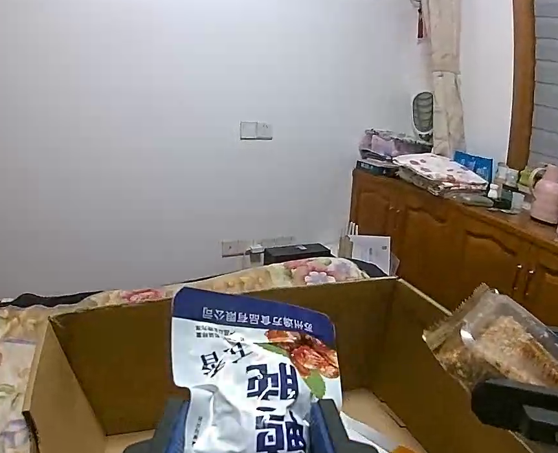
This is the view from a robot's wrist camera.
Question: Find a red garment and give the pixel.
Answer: I can't see the red garment here.

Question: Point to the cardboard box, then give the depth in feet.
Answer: (133, 369), 1 foot

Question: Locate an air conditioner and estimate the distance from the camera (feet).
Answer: No air conditioner in view, so I can't say.

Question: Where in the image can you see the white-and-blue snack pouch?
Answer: (256, 395)

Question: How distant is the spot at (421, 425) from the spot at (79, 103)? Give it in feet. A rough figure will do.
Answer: The distance is about 6 feet.

